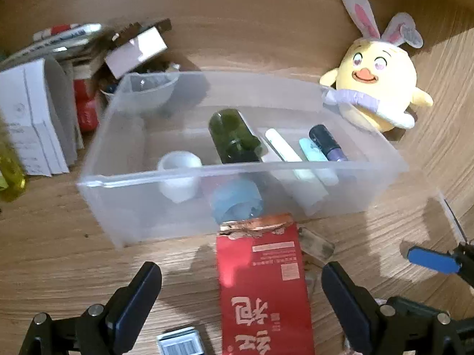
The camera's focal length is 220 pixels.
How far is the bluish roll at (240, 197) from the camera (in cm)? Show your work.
Real span ≈ 3.4 cm
Endpoints: (210, 204), (260, 194)
Apparent span = √((260 - 210)² + (204 - 194)²) = 51 px
Depth = focal length · real span / apparent span = 220 · 3.4 / 51 = 14.7 cm
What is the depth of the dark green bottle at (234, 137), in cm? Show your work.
Real span ≈ 3.6 cm
Endpoints: (215, 145), (251, 131)
Apparent span = √((251 - 215)² + (145 - 131)²) = 39 px
Depth = focal length · real span / apparent span = 220 · 3.6 / 39 = 20.3 cm
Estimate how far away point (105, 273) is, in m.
0.14
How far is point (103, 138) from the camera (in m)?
0.12
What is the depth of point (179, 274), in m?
0.15
